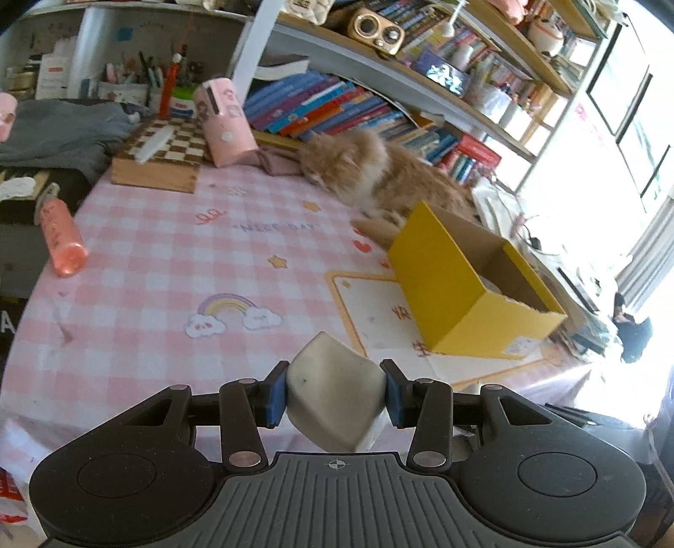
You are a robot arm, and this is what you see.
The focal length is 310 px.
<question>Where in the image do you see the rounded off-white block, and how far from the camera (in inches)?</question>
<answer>column 335, row 390, 4.8 inches</answer>
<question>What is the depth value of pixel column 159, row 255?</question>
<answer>12.7 inches</answer>
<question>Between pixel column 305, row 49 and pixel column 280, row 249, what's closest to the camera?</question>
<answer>Pixel column 280, row 249</answer>
